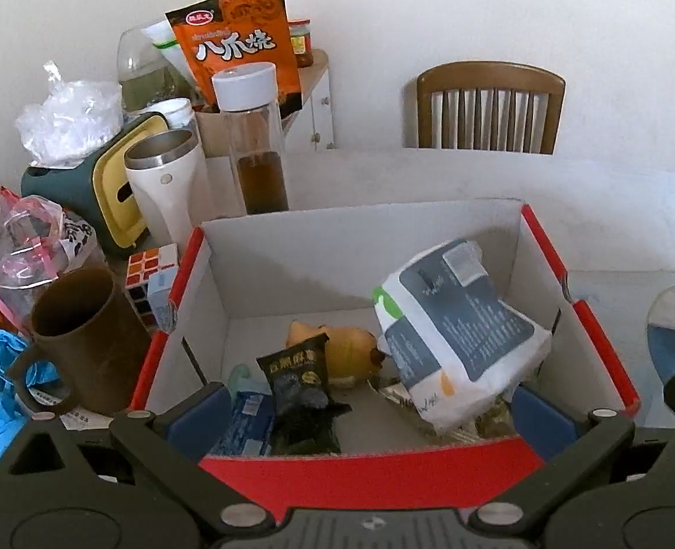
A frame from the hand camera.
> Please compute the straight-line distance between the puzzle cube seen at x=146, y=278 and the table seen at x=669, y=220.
67.3 cm
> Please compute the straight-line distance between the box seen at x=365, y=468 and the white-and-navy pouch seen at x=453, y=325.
10.7 cm
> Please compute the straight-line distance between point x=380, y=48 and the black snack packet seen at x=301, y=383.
112.5 cm
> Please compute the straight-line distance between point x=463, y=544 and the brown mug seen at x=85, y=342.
31.6 cm
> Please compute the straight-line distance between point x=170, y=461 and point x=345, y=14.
126.1 cm
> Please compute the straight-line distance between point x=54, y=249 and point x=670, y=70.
159.6 cm
